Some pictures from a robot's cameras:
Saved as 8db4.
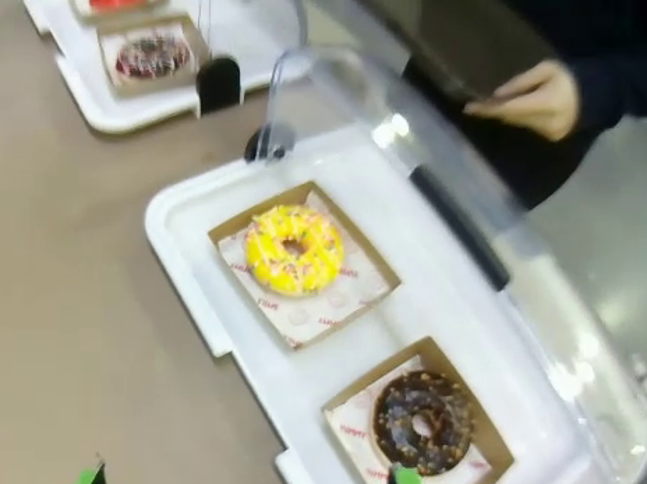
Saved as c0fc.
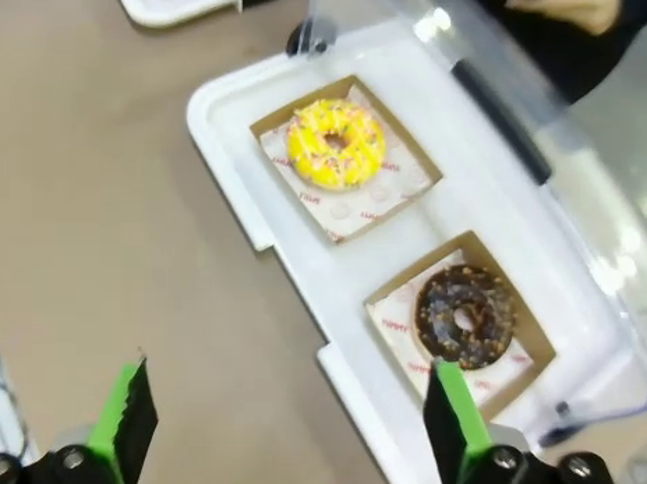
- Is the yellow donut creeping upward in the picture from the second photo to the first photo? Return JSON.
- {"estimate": "no"}
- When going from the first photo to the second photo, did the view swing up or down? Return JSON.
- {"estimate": "down"}
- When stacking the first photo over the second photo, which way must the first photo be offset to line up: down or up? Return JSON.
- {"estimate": "up"}
